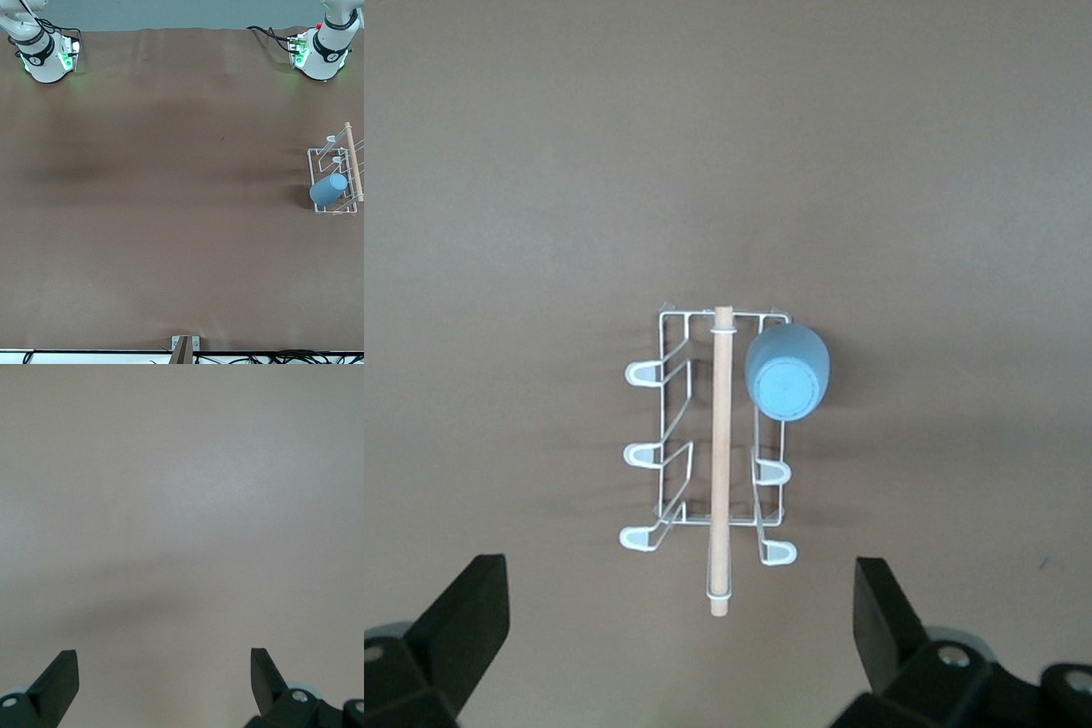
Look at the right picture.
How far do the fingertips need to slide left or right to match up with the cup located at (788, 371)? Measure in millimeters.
64 mm right
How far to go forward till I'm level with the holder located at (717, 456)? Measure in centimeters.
29.0 cm
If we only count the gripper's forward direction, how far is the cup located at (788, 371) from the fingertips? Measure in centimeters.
29.5 cm
